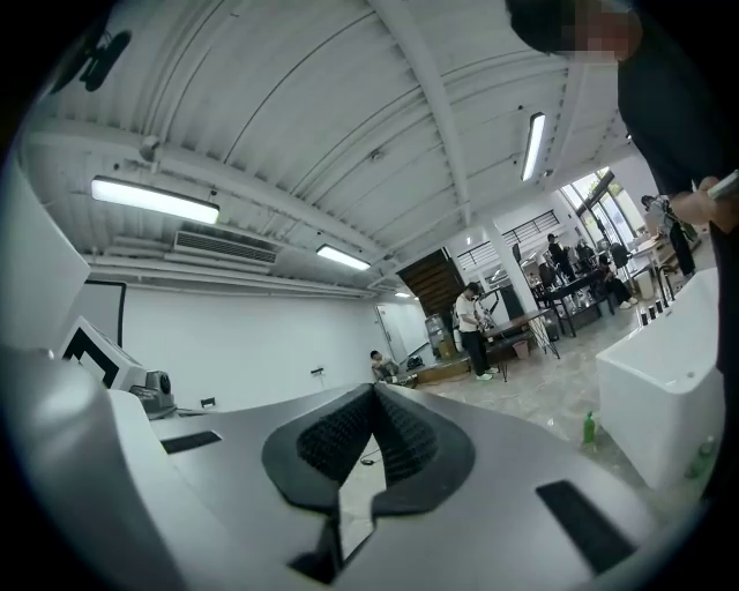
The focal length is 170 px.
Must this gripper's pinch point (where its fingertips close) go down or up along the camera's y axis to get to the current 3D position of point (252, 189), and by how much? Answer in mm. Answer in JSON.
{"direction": "up", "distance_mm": 1011}

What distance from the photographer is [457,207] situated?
2488mm

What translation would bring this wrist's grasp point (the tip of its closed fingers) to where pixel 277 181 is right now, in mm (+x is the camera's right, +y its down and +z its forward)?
(-932, -1195, 1293)

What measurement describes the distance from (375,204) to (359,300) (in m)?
3.073

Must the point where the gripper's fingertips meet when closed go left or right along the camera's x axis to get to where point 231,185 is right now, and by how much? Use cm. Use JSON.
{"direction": "left", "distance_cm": 118.6}

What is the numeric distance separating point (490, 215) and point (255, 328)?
4741 millimetres

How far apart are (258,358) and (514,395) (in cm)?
346.1

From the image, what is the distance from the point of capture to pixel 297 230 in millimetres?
2136

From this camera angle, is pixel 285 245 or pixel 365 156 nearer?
pixel 365 156

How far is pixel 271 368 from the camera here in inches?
91.56

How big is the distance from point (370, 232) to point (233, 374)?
291.4cm

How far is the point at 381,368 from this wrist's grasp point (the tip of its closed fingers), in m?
4.330

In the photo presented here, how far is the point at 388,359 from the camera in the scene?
4.138 metres

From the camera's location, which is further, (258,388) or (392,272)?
(392,272)

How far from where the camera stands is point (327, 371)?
3131 mm

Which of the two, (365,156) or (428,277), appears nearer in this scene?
(365,156)

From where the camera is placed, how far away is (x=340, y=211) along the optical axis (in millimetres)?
2113

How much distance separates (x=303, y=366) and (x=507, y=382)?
10.541ft

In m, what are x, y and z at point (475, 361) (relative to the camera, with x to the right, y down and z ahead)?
(1.686, 1.061, 2.560)

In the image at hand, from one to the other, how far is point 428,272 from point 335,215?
318.6cm

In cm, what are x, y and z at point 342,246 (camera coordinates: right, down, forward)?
(-52.4, -87.2, 285.6)

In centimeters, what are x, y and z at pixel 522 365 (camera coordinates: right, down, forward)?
(240.0, 108.7, 219.6)

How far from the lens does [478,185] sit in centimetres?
227.1

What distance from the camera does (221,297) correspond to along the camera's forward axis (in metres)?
2.065

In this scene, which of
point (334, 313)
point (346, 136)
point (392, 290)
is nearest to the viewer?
point (346, 136)

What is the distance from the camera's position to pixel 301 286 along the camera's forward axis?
9.624 ft

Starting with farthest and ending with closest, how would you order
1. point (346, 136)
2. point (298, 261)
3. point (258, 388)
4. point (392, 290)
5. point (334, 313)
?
point (392, 290) → point (334, 313) → point (298, 261) → point (258, 388) → point (346, 136)
